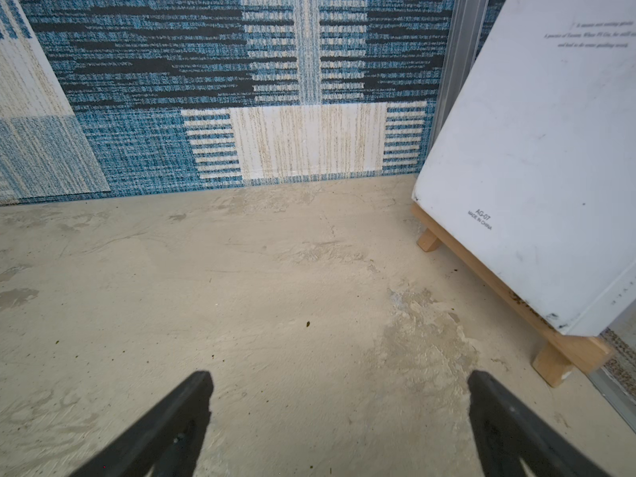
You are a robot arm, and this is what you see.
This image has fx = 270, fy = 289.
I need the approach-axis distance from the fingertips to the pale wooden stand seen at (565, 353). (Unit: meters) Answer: 0.065 meters
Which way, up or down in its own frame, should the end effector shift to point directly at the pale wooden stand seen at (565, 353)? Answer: down
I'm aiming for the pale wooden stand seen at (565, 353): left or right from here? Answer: right
